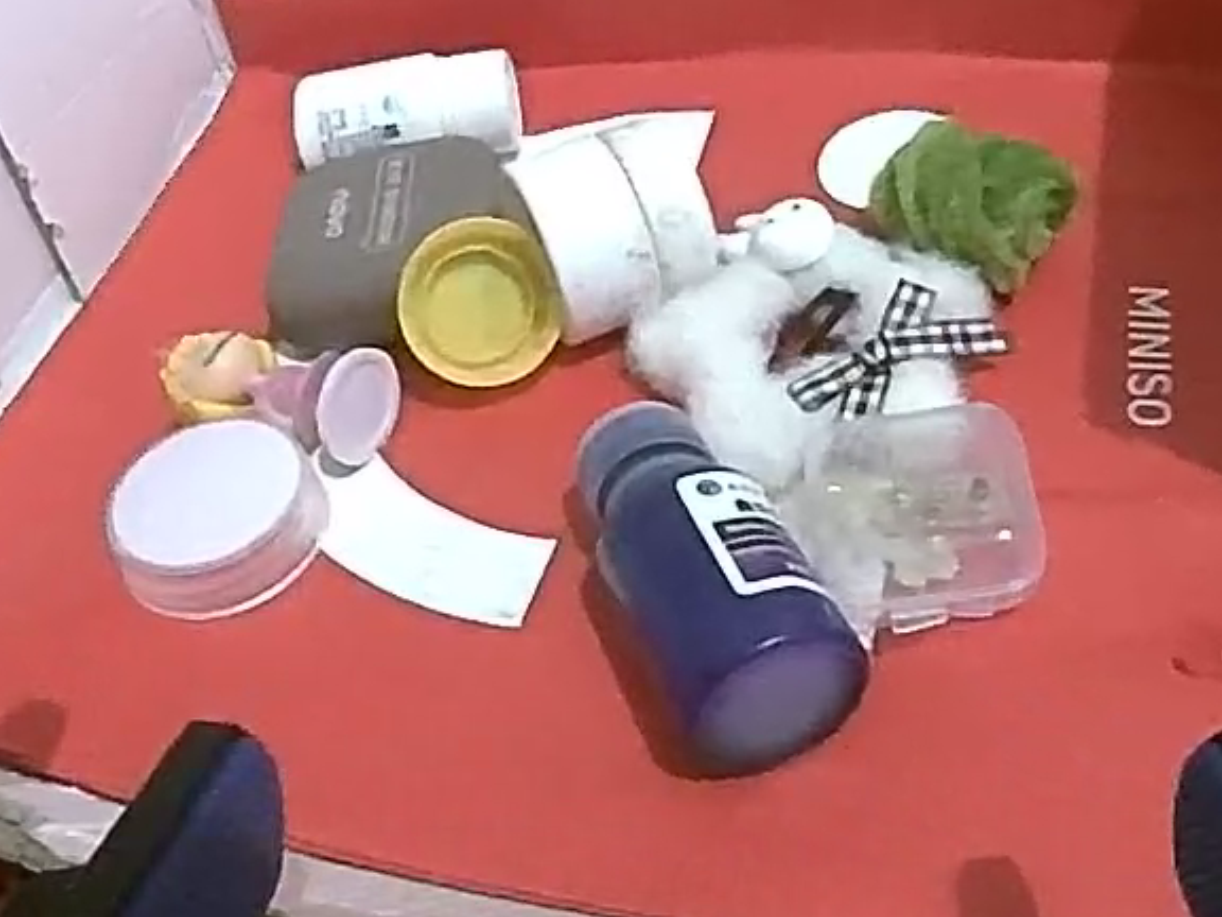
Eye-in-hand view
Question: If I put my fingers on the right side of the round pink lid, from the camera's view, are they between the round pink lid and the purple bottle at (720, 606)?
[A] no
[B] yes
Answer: [B]

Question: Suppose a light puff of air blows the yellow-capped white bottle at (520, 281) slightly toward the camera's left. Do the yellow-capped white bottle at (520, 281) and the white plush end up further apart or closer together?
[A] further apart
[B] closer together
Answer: [A]

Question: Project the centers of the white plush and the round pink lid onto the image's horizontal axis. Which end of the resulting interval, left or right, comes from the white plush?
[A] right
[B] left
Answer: [A]

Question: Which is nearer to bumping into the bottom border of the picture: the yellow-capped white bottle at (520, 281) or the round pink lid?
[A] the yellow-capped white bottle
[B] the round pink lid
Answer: [B]

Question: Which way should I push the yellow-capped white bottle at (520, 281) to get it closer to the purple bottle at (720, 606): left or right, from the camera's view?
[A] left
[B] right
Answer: [B]

